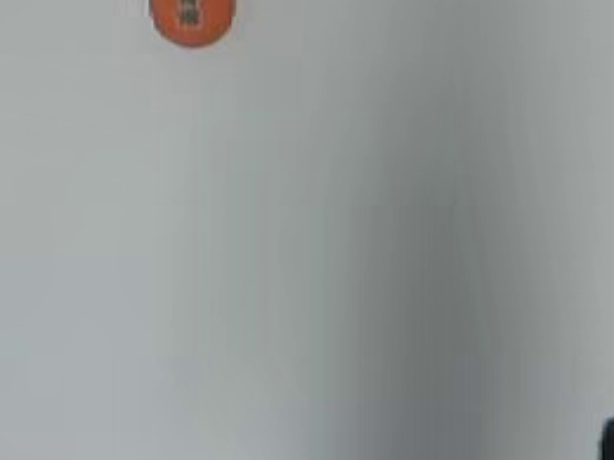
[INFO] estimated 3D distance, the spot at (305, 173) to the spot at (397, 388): 3 inches
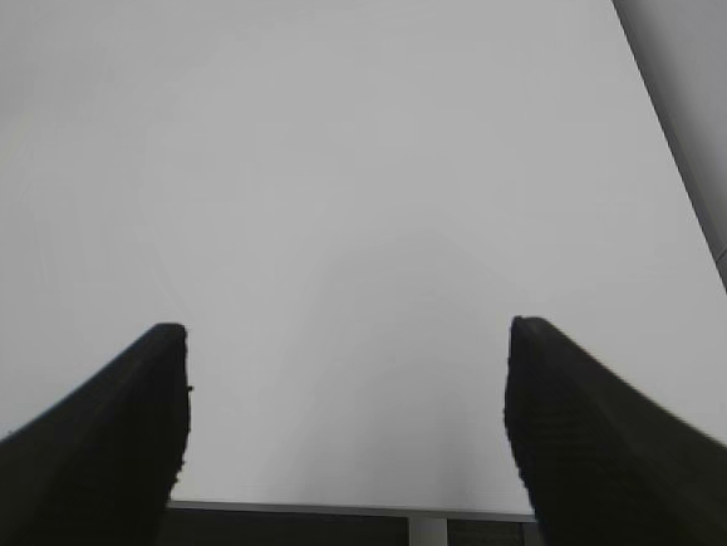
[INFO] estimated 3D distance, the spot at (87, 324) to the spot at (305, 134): 9 inches
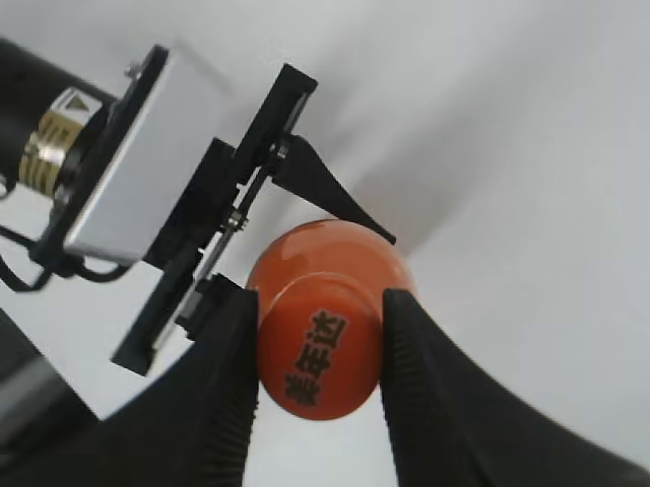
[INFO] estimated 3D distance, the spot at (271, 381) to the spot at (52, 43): 14 inches
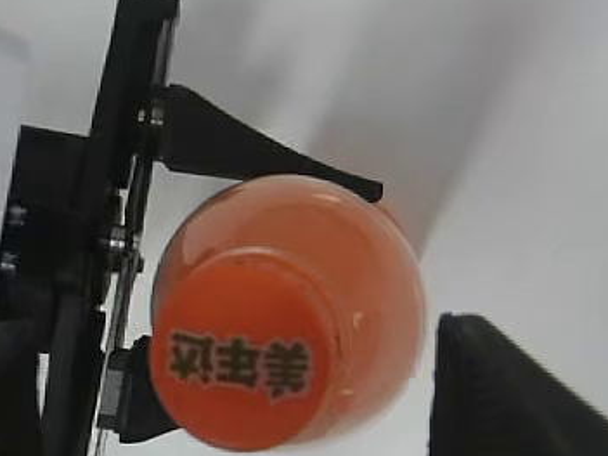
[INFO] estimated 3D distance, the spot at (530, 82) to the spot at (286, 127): 4 inches
